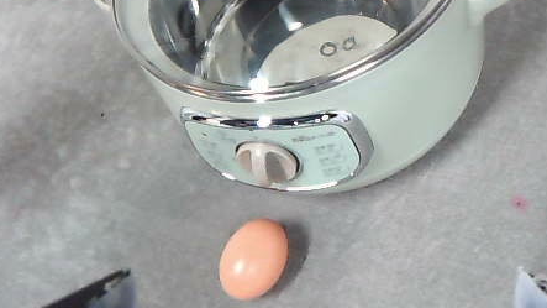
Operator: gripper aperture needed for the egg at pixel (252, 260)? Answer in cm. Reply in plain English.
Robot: The egg at pixel (252, 260) measures 4.6 cm across.
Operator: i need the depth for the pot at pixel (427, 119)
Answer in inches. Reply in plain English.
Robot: Seen from the camera, the pot at pixel (427, 119) lies at a depth of 14.3 in.
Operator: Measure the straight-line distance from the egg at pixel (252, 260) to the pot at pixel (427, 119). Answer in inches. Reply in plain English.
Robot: The distance from the egg at pixel (252, 260) to the pot at pixel (427, 119) is 5.9 in.
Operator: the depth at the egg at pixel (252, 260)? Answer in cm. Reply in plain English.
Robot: The distance between the lens and the egg at pixel (252, 260) is 37.1 cm.
